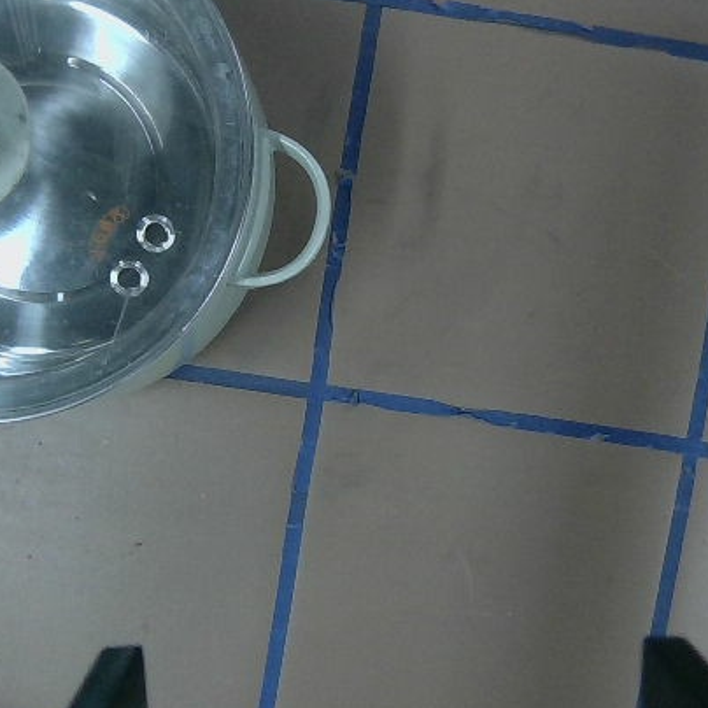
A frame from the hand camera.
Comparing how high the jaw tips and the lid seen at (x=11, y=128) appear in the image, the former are lower.
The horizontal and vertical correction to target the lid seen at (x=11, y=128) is 0.132 m to the left and 0.130 m up.
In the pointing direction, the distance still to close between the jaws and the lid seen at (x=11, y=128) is 0.163 m.
